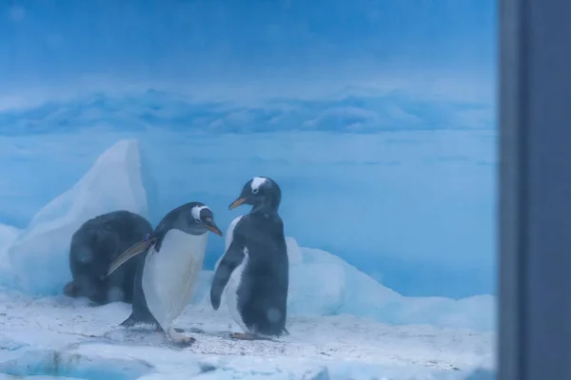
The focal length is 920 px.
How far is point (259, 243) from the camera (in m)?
3.872
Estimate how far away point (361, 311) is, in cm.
378.8
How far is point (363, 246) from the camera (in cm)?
378.2
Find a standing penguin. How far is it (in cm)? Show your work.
Position in the image: (256, 264)
Edge pixels: (252, 338), (258, 177)
Size in pixels = sqrt((258 - 252)**2 + (338 - 177)**2) = 161 px
Actual size ~ 68.0 cm
Distance from the camera = focal length * actual size / size in pixels = 920 * 68.0 / 161 = 388.6 cm
